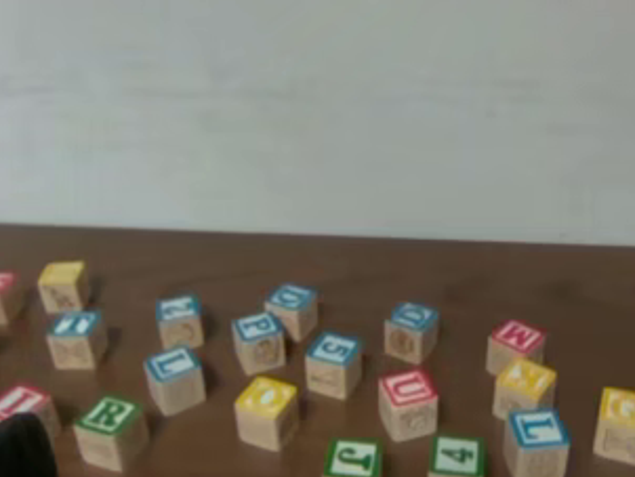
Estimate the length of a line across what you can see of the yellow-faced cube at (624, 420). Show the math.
True size ~ 4.2 cm
Opposite edges: (615, 458), (632, 390)
Size in the image = sqrt((632 - 615)**2 + (458 - 390)**2) = 70 px
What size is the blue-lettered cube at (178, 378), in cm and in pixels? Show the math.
True size ~ 3.6 cm
Opposite edges: (149, 391), (201, 368)
Size in the image = sqrt((201 - 149)**2 + (391 - 368)**2) = 57 px
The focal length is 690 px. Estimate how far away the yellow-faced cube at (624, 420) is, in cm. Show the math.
Depth = focal length * true size / size in the image = 690 * 4.2 / 70 = 41.4 cm
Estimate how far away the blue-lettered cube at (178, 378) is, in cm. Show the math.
Depth = focal length * true size / size in the image = 690 * 3.6 / 57 = 43.6 cm
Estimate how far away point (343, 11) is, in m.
0.570
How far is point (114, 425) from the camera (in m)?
0.407
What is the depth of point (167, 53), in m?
0.600
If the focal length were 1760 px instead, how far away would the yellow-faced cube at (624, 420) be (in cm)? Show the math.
Depth = focal length * true size / size in the image = 1760 * 4.2 / 70 = 105.6 cm
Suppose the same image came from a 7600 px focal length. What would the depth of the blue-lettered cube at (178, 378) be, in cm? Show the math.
Depth = focal length * true size / size in the image = 7600 * 3.6 / 57 = 480.0 cm
